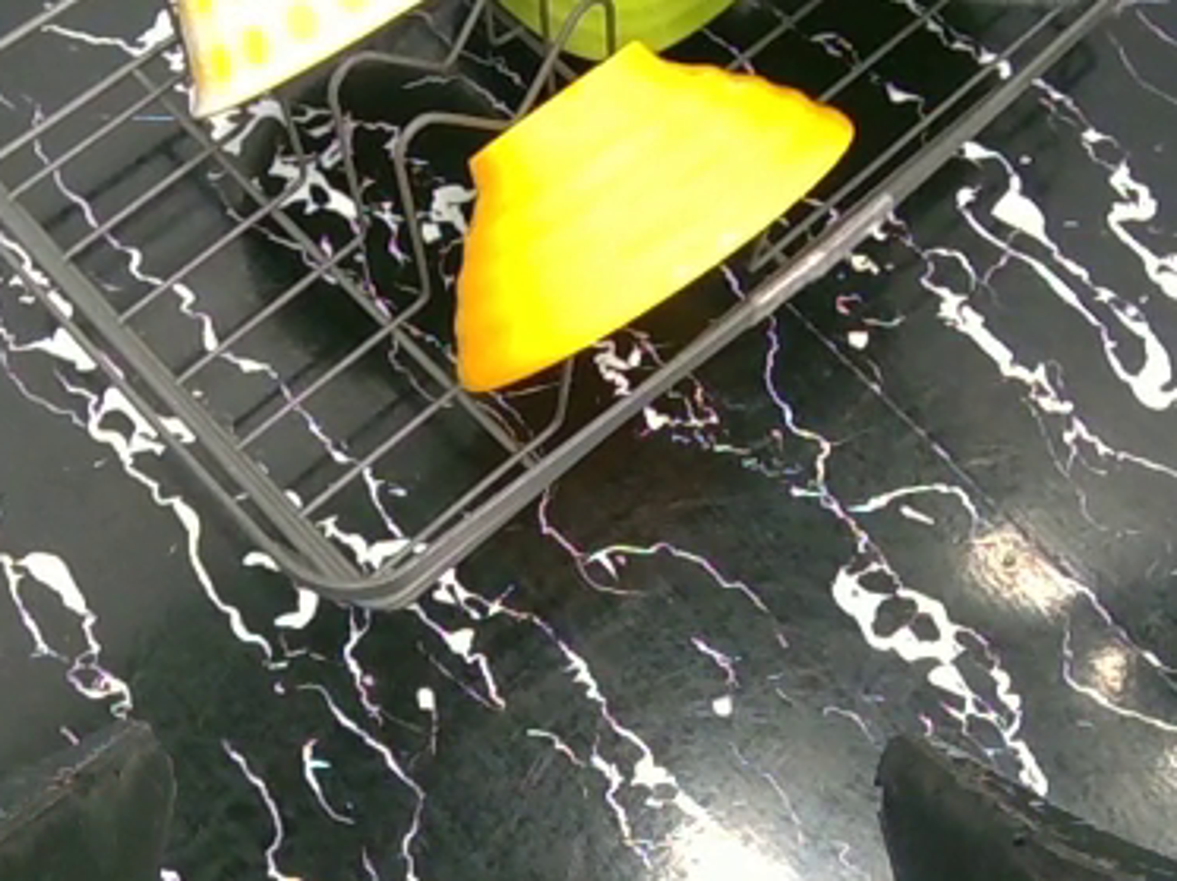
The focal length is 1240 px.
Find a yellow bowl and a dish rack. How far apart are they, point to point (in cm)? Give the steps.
Yellow bowl: at (654, 165), depth ≈ 30.2 cm
Dish rack: at (247, 263), depth ≈ 41.7 cm
Difference in the image plane ≈ 12.8 cm
Depth difference = 41.7 - 30.2 = 11.5 cm
Straight-line distance = sqrt(difference in the image plane^2 + depth difference^2) = sqrt(12.8^2 + 11.5^2) = 17.2 cm
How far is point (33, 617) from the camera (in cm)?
37.8
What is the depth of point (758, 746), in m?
0.373
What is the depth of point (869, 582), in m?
0.390
